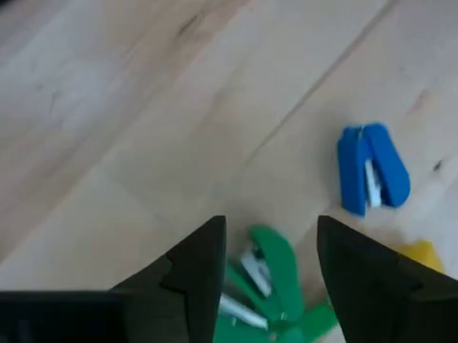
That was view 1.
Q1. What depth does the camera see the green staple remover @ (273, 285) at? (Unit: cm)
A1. 12.0

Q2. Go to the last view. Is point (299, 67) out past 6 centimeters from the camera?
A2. Yes.

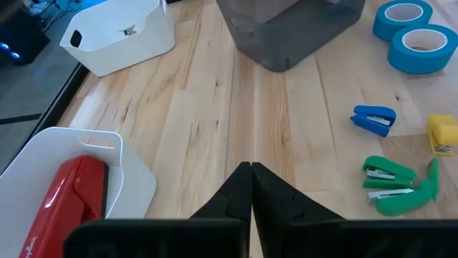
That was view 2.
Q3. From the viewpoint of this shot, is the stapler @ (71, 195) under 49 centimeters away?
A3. Yes.

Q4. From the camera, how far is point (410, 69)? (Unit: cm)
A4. 26.9

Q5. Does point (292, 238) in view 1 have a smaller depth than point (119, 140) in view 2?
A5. Yes.

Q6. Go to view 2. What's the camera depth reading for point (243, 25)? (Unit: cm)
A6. 32.1

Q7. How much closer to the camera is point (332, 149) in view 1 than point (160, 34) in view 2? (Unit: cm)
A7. 28.6

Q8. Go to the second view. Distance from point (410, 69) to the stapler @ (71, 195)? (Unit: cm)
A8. 40.6

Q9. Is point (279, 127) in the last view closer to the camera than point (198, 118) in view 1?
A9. No.

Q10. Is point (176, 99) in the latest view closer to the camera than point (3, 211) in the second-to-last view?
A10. No.

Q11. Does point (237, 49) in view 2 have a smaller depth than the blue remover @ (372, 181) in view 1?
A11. No.

